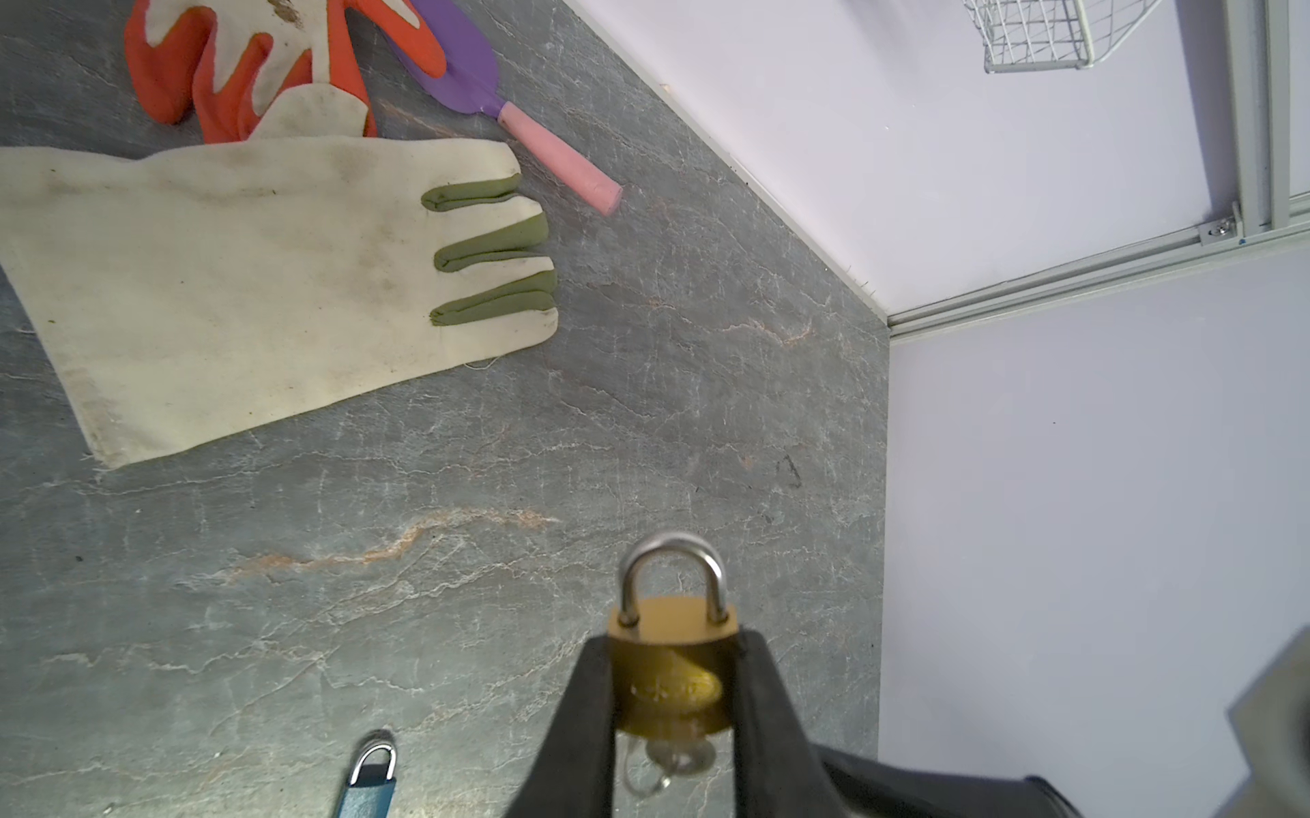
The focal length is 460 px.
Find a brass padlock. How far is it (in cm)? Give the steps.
Pixel: (671, 634)
Opposite edges: (608, 633), (735, 642)
Span in the image = sqrt((735 - 608)**2 + (642 - 633)**2) = 127 px
True span ~ 2.3 cm
Distance from the camera = focal length * true span / span in the image = 460 * 2.3 / 127 = 8.3 cm
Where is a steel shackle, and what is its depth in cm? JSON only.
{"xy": [693, 547], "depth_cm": 9.7}
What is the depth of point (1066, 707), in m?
0.498
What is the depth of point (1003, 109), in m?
0.464
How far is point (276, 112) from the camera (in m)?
0.243
